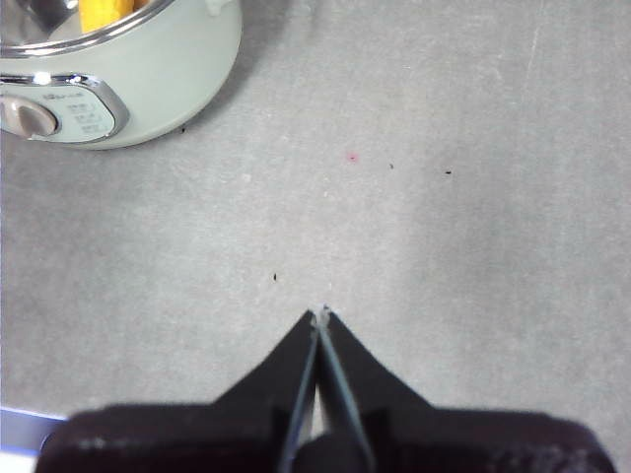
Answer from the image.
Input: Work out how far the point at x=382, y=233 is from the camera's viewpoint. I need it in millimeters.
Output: The camera is 391 mm from the point at x=382, y=233.
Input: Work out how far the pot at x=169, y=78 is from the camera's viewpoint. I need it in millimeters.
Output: The camera is 340 mm from the pot at x=169, y=78.
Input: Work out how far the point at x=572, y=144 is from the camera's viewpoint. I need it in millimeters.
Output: The camera is 427 mm from the point at x=572, y=144.
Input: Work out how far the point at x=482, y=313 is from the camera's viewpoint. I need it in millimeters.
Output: The camera is 373 mm from the point at x=482, y=313.
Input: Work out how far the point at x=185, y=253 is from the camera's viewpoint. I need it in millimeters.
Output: The camera is 378 mm from the point at x=185, y=253.
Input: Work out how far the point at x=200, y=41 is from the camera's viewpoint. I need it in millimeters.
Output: The camera is 343 mm from the point at x=200, y=41.
